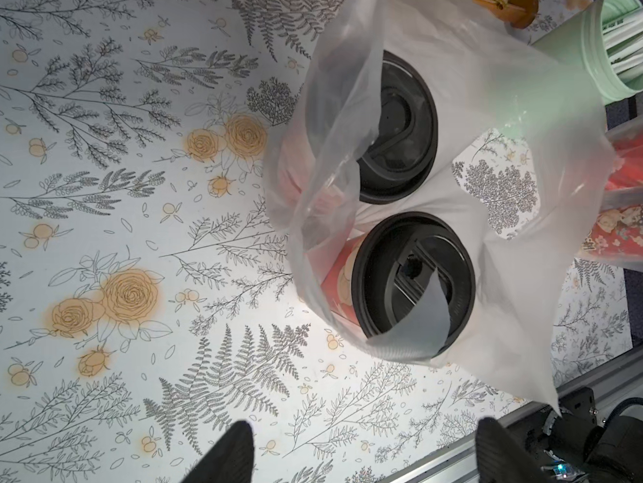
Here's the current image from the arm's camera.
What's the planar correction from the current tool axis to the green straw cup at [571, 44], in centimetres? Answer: 23.2 cm to the right, 11.1 cm up.
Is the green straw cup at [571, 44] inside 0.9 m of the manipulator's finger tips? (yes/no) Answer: Yes.
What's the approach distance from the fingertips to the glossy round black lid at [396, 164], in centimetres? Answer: 13.1 cm.
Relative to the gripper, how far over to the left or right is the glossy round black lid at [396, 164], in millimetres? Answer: 22 mm to the right.
